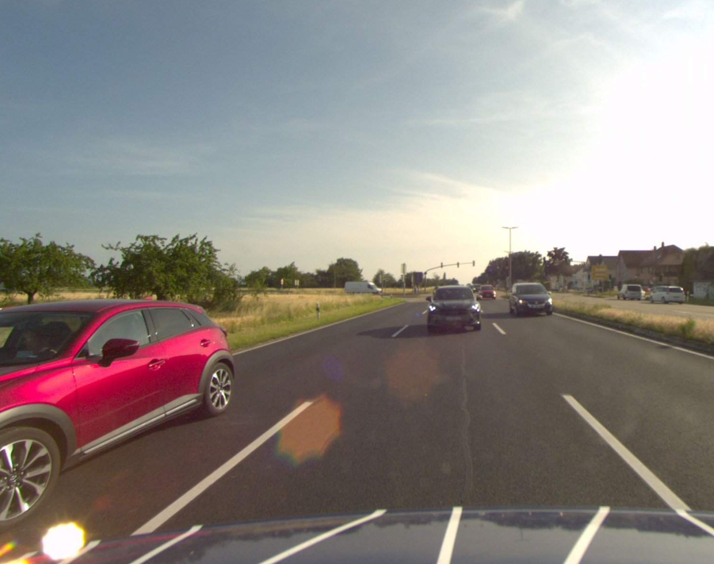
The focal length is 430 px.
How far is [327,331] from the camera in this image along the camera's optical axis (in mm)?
17936

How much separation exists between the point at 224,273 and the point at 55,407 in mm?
31418

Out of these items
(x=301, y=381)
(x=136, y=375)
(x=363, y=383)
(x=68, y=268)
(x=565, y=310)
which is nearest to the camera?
(x=136, y=375)

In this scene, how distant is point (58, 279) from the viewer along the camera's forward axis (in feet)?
122

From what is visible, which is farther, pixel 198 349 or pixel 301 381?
pixel 301 381

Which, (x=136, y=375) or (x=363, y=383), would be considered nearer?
(x=136, y=375)

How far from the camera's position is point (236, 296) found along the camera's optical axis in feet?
119

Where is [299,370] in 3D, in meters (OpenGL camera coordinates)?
(-1.08, -1.88, -9.77)

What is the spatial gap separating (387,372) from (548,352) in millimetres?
4029

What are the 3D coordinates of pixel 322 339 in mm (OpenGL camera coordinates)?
(-938, -1939, -15112)

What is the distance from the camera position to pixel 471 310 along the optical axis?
15781 millimetres

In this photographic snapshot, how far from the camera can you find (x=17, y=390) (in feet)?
12.7

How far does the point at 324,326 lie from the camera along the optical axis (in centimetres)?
1985

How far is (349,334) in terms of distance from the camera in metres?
16.3

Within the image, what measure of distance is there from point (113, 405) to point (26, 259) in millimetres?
36138

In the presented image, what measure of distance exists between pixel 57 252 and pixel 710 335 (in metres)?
37.9

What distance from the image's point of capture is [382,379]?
317 inches

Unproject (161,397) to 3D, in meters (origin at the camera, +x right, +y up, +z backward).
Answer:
(-1.88, -1.19, -5.00)

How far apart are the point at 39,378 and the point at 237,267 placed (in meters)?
32.9

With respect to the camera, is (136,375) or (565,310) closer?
(136,375)

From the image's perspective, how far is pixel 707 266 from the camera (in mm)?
44523

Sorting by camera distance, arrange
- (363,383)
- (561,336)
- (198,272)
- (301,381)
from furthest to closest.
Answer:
(198,272), (561,336), (301,381), (363,383)

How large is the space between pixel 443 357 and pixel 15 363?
7.23m
